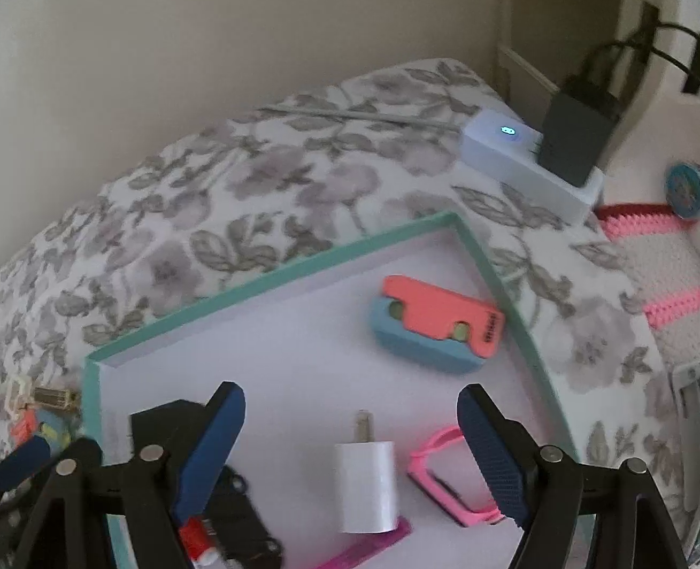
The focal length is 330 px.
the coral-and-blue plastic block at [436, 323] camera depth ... 6.7 in.
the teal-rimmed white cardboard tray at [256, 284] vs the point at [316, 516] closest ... The point at [316, 516].
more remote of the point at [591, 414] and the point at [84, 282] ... The point at [84, 282].
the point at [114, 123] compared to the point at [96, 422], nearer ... The point at [96, 422].
